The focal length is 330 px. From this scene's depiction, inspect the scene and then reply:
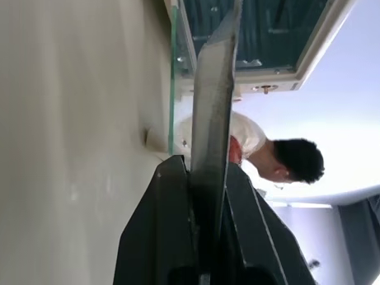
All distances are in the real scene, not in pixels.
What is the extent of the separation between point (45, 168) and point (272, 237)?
104 mm

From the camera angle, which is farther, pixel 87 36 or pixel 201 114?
pixel 87 36

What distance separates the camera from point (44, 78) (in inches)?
5.26

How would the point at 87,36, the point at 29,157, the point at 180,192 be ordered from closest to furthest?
the point at 180,192 < the point at 29,157 < the point at 87,36

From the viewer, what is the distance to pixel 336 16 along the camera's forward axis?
396 mm

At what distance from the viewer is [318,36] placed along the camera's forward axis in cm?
45.7

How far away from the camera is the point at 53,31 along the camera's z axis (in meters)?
0.141

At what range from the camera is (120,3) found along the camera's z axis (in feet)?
0.756

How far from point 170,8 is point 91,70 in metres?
0.178

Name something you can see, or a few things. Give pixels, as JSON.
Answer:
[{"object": "person", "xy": [292, 161]}]

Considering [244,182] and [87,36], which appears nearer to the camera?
[244,182]

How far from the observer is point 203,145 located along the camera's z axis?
0.223ft

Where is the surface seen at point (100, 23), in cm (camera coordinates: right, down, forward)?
(-5.3, -7.1, 18.7)

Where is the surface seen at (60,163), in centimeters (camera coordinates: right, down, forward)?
(-5.9, 1.0, 14.3)

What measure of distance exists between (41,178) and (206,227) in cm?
9.0

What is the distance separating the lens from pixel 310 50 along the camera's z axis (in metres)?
0.489

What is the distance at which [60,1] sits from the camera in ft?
0.475
